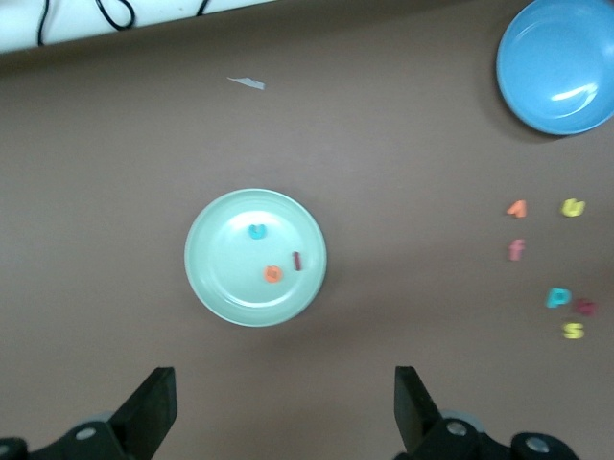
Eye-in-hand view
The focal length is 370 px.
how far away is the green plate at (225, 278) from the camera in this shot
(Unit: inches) 21.5 in
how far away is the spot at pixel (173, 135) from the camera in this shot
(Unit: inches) 21.2 in
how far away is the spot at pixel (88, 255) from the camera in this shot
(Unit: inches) 21.4 in
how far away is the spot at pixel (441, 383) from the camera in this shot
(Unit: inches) 22.4 in
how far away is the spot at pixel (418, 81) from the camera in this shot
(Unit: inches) 21.4 in
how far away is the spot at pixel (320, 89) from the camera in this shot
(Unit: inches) 21.3 in
